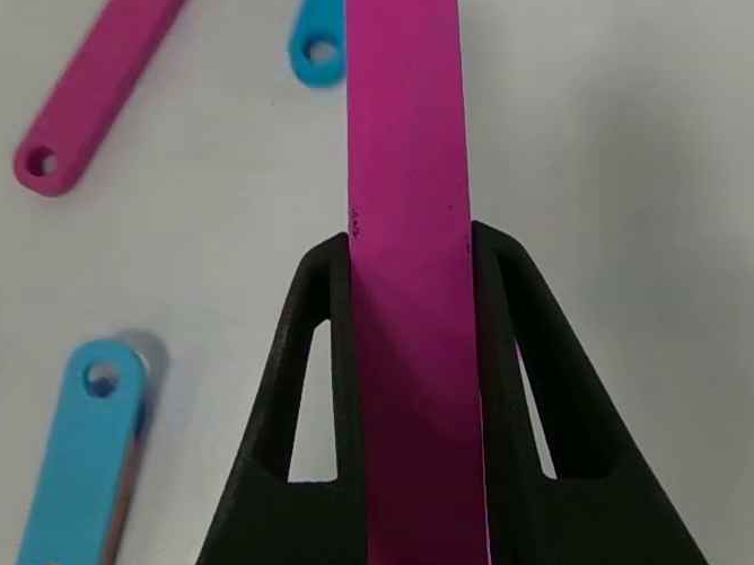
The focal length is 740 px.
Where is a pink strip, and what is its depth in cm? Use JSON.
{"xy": [406, 96], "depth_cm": 12.7}
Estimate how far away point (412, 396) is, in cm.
12.0
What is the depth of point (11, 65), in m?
0.218
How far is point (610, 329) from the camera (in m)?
0.177
